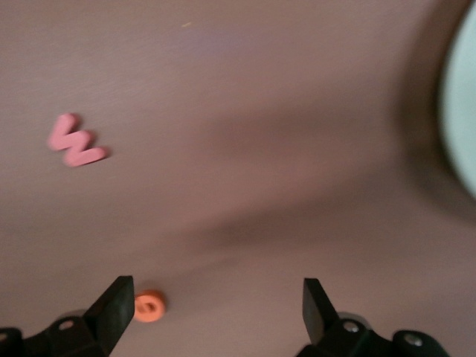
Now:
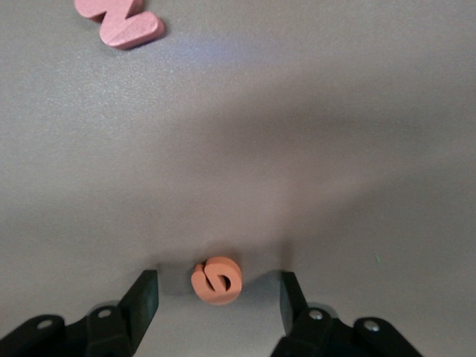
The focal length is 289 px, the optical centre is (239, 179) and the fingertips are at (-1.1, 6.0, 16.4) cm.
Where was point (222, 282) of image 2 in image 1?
[148, 308]
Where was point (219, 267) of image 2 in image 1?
[147, 297]
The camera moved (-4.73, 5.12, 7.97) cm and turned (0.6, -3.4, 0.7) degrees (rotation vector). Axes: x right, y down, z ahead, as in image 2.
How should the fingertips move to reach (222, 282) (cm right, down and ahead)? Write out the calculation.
Match in image 1: (148, 308)
Lens distortion: small
With the camera's turn undone = (148, 308) rotated by (-0.6, 3.4, -0.7) degrees = (168, 310)
Parallax in x = 168 - 222 = -54 px
Pixels from centre = 168 - 239 = -71 px
Depth = (focal length × move right - pixels from centre × move ahead) / parallax = (289 × (-4.73) - (-71) × 7.97) / (-54) = (-1366.97 - (-565.87)) / (-54) = -801.1 / (-54) = 14.8 cm
Right of the camera = (x - centre x) × depth / focal length = (222 - 239) × 14.8 / 289 = -0.9 cm
Down from the camera = (y - centre y) × depth / focal length = (282 - 179) × 14.8 / 289 = 5.3 cm
Offset = (right, down, depth) - fingertips = (-0.9, 5.3, 14.8) - (-1.1, 6.0, 16.4) = (0.2, -0.7, -1.6) cm
Between the fingers? yes
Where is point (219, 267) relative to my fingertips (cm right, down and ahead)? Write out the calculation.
Match in image 1: (147, 297)
Lens distortion: small
With the camera's turn undone = (147, 297) rotated by (-0.6, 3.4, -0.7) degrees = (167, 300)
Parallax in x = 167 - 219 = -52 px
Pixels from centre = 167 - 239 = -72 px
Depth = (focal length × move right - pixels from centre × move ahead) / parallax = (289 × (-4.73) - (-72) × 7.97) / (-52) = (-1366.97 - (-573.84)) / (-52) = -793.13 / (-52) = 15.3 cm
Right of the camera = (x - centre x) × depth / focal length = (219 - 239) × 15.3 / 289 = -1.1 cm
Down from the camera = (y - centre y) × depth / focal length = (267 - 179) × 15.3 / 289 = 4.7 cm
Offset = (right, down, depth) - fingertips = (-1.1, 4.7, 15.3) - (-1.1, 6.0, 16.4) = (0.0, -1.3, -1.1) cm
Between the fingers? maybe
